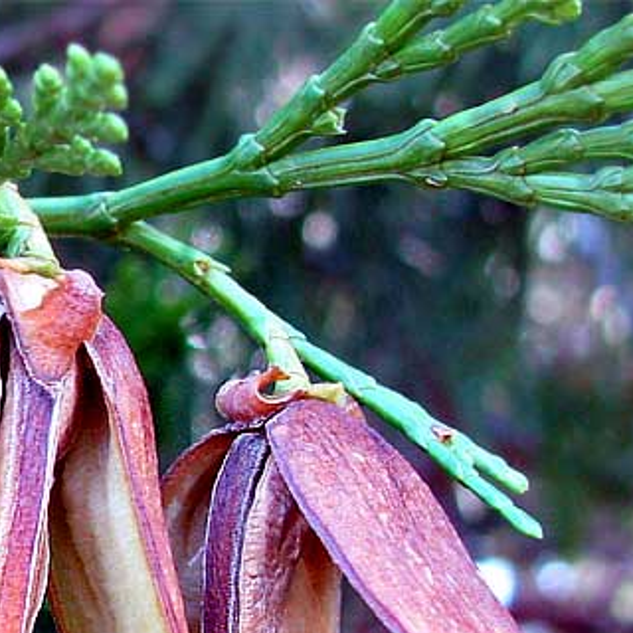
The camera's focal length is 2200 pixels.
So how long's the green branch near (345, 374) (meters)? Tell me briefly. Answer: 0.022 m, roughly.
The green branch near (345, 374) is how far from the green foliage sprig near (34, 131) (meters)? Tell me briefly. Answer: Estimated: 0.018 m.
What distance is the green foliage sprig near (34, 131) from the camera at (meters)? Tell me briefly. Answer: About 0.090 m from the camera.
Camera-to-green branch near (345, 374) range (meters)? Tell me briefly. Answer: Depth: 0.097 m.
